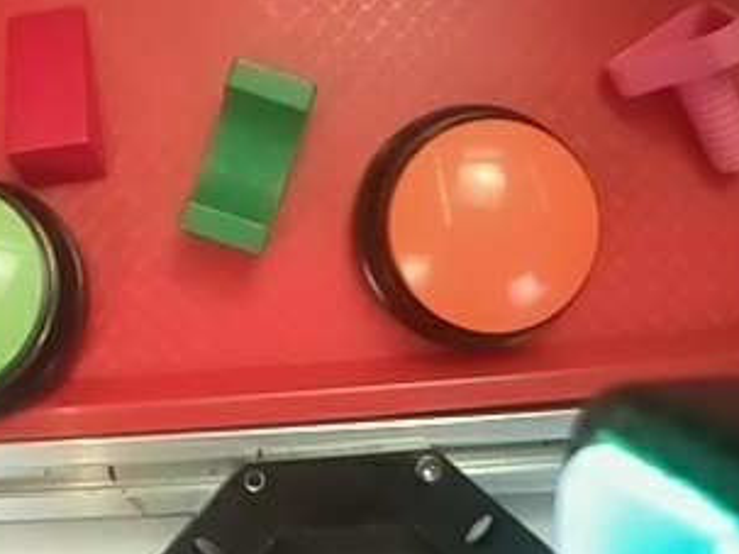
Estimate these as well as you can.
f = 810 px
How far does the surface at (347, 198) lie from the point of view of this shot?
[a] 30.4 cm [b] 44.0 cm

a

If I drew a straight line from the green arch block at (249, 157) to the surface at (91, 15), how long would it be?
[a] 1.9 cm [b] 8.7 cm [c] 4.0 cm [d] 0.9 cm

b

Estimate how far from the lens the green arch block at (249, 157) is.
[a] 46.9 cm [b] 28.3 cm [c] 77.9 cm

b

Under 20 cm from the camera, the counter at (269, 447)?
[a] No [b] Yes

a

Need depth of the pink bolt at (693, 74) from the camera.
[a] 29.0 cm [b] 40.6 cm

a

